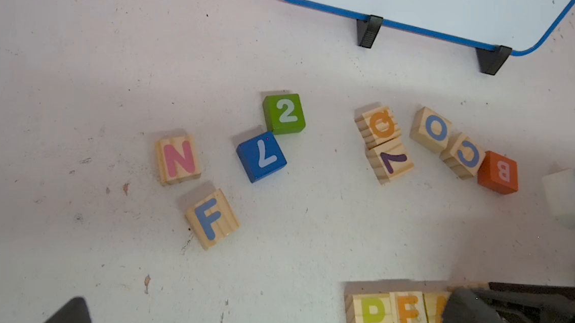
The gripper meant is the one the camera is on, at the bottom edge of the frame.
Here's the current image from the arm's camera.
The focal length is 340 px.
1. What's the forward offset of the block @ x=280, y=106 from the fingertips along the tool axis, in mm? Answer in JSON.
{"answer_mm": 199}
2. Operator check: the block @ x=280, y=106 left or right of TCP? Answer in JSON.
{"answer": "right"}
